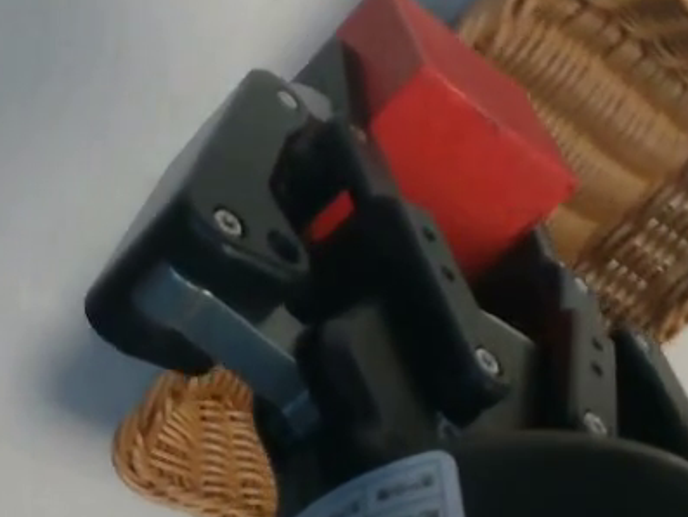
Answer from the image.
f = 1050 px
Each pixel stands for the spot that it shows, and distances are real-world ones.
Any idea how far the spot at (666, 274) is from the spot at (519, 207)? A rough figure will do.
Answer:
291mm
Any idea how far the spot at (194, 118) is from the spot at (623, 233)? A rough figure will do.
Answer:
208mm
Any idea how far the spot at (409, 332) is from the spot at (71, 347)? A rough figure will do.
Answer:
335mm
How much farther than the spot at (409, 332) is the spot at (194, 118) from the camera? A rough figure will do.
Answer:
259mm
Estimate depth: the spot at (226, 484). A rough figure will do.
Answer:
469mm
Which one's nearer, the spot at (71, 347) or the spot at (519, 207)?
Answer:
The spot at (519, 207)
